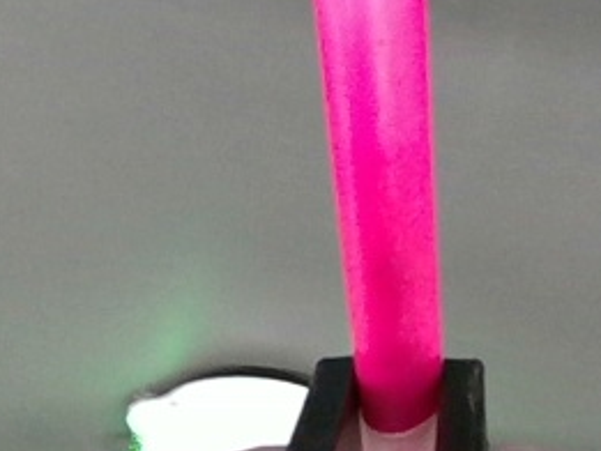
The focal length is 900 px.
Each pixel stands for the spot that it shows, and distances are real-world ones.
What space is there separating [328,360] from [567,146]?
0.329 meters

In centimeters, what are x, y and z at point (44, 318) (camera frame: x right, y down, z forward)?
(-16.7, 6.0, 64.5)

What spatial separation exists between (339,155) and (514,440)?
65.9 centimetres

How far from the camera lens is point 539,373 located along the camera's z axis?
649 mm

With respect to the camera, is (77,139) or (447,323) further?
(447,323)

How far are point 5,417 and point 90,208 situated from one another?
0.971ft

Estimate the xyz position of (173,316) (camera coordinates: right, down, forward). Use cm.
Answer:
(-8.1, 5.9, 62.9)

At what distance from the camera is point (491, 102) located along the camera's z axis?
43.9 cm

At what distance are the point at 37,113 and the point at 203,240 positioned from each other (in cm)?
12.5

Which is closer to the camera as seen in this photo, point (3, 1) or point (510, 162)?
point (3, 1)

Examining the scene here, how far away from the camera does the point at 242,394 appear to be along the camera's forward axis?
669 millimetres

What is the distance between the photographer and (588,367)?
635 millimetres

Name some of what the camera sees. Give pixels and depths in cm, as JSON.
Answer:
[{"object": "marker", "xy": [374, 178], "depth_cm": 12.7}]

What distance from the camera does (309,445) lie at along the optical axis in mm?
137

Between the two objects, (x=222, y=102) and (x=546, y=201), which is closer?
(x=222, y=102)

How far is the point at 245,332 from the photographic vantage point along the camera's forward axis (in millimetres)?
639

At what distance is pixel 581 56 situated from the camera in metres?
0.408

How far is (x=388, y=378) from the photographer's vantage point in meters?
0.149
